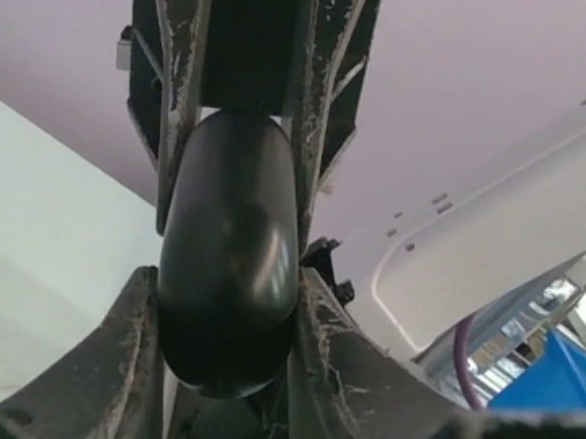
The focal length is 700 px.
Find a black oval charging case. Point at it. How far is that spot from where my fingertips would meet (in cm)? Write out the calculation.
Where the fingertips would meet: at (236, 281), depth ≈ 14.9 cm
Black oval charging case: at (229, 255), depth ≈ 11.4 cm
Forward = object depth - fingertip depth = 11.4 - 14.9 = -3.5 cm
Right of the fingertips ≈ -0.1 cm
Down from the fingertips ≈ -0.8 cm
Distance = √(forward² + right² + down²) = √((-3.5)² + (-0.1)² + (-0.8)²) = 3.6 cm
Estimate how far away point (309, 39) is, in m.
0.170
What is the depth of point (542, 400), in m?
0.720
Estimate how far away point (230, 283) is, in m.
0.111
